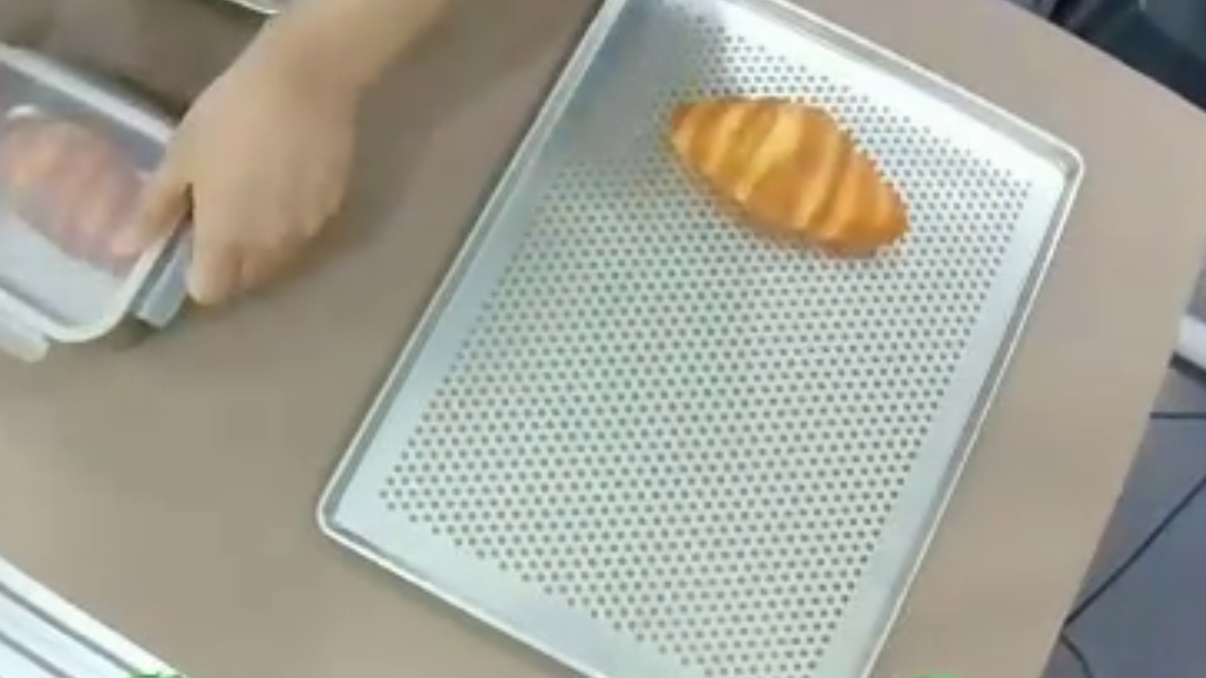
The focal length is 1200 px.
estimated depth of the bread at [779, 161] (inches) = 25.3
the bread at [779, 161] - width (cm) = 7.3
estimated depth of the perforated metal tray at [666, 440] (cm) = 66.0
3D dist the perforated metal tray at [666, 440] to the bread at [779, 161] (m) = 0.165
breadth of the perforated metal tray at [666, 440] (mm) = 307
